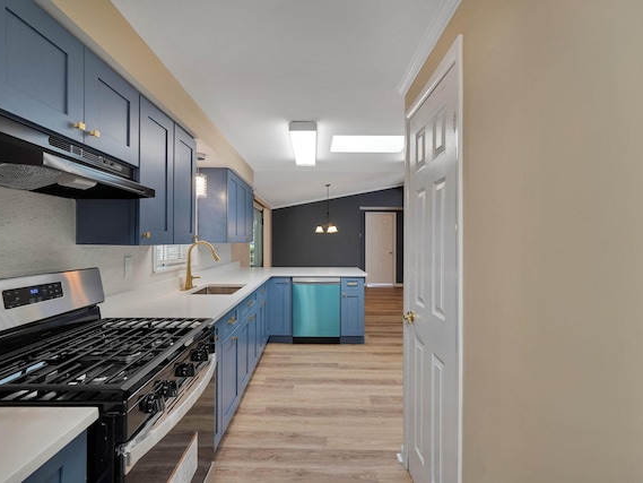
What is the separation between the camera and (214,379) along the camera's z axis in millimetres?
1866

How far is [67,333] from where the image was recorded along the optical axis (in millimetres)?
1561

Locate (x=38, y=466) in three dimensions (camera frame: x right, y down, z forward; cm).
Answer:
(-58, 46, 73)

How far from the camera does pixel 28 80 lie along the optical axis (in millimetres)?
1084

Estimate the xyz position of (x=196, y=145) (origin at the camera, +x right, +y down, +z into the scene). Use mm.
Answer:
(-954, -729, 2714)

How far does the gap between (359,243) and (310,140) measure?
22.1ft

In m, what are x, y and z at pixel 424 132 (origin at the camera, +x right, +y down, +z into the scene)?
(0.51, -0.54, 1.81)

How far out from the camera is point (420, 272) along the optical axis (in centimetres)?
186

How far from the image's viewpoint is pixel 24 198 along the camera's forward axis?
1470 mm

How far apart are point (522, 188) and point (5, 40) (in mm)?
1483

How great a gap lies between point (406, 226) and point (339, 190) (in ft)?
21.7

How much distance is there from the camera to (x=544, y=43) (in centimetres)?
87

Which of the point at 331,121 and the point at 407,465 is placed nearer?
the point at 407,465

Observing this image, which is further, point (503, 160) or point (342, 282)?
point (342, 282)

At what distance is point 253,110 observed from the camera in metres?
2.72

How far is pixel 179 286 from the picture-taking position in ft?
10.0

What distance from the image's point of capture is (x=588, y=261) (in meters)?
0.72

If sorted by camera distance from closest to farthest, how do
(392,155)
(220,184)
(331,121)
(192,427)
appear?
(192,427) < (331,121) < (220,184) < (392,155)

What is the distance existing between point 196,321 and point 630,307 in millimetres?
1730

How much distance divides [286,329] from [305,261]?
5.28m

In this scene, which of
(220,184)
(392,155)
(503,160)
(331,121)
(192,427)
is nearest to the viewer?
(503,160)

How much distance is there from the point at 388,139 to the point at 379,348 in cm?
247

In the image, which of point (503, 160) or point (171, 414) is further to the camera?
point (171, 414)
